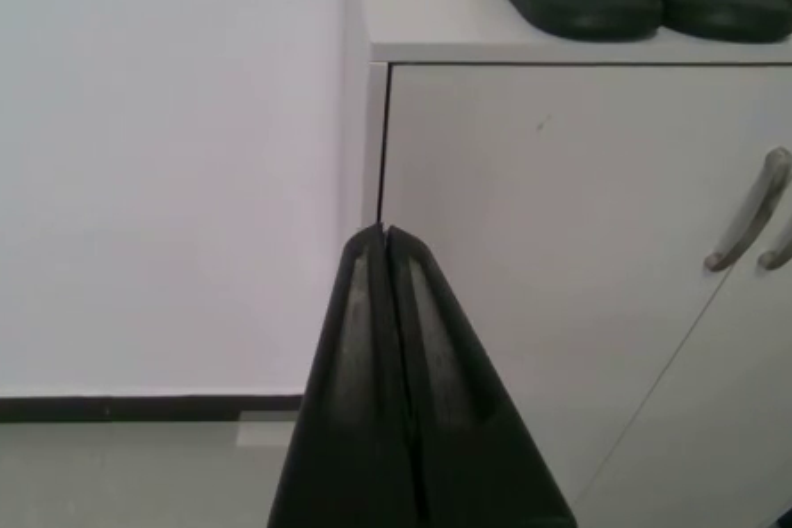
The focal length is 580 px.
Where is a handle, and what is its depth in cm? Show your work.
Position in the image: (769, 189)
Opposite edges: (718, 271), (789, 152)
Span in pixels = √((789 - 718)² + (271 - 152)²) = 139 px
Physical span ≈ 7.9 cm
Distance = focal length · physical span / span in pixels = 580 · 7.9 / 139 = 33.0 cm
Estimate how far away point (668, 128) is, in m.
0.282
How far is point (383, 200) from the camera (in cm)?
29.7
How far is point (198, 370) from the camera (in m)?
0.793
